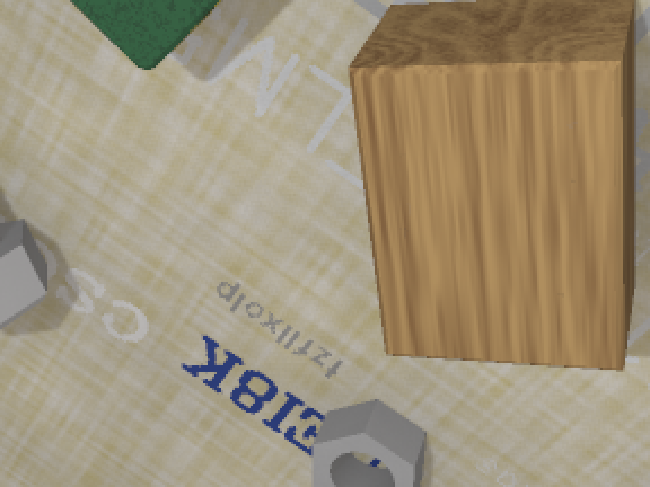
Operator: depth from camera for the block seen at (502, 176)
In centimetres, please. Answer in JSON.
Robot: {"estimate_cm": 20.9}
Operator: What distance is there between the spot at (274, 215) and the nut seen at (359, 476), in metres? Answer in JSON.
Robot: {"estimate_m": 0.075}
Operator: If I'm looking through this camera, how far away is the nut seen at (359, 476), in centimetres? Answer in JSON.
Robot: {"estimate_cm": 29.9}
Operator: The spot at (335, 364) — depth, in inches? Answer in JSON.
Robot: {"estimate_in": 11.4}
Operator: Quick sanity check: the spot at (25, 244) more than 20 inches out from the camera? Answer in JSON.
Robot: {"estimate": false}
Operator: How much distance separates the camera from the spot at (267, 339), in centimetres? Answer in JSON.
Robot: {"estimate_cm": 29.1}
